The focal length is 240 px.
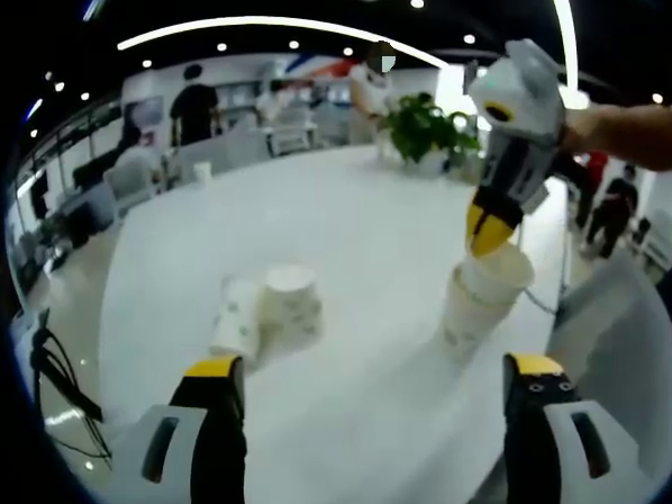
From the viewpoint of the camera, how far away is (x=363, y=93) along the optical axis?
135.4 cm

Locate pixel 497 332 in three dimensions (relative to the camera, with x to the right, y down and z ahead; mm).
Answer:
(209, 107, 250)

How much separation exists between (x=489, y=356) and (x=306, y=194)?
1.931 feet

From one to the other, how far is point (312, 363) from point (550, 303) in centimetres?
38.4

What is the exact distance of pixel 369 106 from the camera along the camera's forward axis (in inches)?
53.98

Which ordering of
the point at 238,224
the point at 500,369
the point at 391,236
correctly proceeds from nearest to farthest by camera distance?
the point at 500,369, the point at 391,236, the point at 238,224

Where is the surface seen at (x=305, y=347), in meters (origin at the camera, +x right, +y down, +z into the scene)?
(-0.038, 0.108, 0.259)

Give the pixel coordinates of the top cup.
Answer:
[495,275]

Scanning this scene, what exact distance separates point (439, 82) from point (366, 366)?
257.51 inches

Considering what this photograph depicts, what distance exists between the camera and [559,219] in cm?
55.9

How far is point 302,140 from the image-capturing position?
111.82 inches

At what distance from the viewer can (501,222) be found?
179mm

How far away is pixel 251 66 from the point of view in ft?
11.883

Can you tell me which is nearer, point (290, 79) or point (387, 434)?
point (387, 434)

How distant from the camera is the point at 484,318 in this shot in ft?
0.594

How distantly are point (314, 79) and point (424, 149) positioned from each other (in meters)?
5.169

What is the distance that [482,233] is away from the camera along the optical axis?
0.644ft

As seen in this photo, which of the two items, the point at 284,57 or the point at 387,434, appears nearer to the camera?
the point at 387,434
